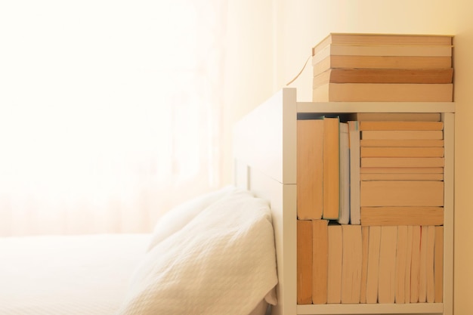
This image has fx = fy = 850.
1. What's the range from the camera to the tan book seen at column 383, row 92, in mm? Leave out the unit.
1451
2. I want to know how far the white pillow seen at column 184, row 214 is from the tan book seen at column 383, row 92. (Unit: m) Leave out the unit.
0.670
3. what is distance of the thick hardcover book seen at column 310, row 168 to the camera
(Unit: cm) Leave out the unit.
138.6
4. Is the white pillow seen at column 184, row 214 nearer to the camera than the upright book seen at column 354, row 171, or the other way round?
upright book
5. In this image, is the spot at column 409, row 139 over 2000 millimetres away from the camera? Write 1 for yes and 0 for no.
0
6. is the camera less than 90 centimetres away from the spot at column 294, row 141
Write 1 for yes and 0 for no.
0
